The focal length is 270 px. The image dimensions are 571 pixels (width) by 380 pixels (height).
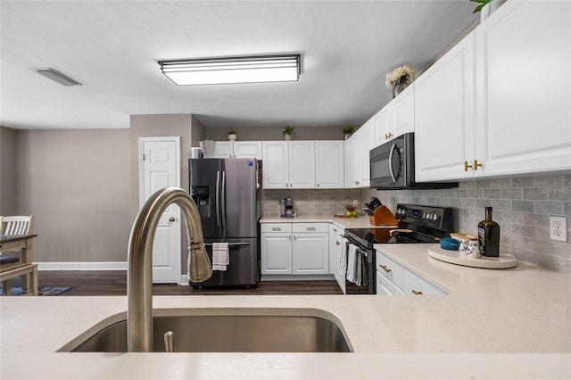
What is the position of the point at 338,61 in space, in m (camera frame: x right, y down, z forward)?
(0.44, -1.07, 2.23)

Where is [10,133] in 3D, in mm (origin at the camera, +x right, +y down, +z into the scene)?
(-4495, -925, 4359)

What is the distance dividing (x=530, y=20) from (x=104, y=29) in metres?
2.29

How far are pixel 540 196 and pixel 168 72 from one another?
266cm

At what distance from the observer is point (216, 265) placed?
3.36 m

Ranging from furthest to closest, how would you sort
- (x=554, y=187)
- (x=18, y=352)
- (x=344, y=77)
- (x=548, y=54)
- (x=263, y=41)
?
(x=344, y=77), (x=263, y=41), (x=554, y=187), (x=548, y=54), (x=18, y=352)

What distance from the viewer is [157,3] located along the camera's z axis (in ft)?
5.03

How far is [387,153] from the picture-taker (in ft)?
7.36

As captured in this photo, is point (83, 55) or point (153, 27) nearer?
point (153, 27)

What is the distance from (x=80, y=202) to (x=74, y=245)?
0.71m

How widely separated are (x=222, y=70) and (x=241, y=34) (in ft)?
1.54

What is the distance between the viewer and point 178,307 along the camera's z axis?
2.72 ft

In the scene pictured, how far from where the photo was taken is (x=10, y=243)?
279 centimetres

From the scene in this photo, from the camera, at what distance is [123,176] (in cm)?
448

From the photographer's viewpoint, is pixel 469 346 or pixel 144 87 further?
pixel 144 87

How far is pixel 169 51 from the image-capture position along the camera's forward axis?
205cm

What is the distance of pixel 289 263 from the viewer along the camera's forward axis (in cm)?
367

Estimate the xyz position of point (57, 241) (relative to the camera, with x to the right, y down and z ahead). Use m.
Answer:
(-3.80, 0.85, 4.45)

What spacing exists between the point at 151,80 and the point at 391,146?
2.29 meters

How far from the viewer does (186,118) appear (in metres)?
3.62

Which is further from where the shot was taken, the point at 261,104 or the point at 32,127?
the point at 32,127

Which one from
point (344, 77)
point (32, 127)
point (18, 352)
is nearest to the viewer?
point (18, 352)

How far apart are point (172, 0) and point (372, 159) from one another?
80.8 inches
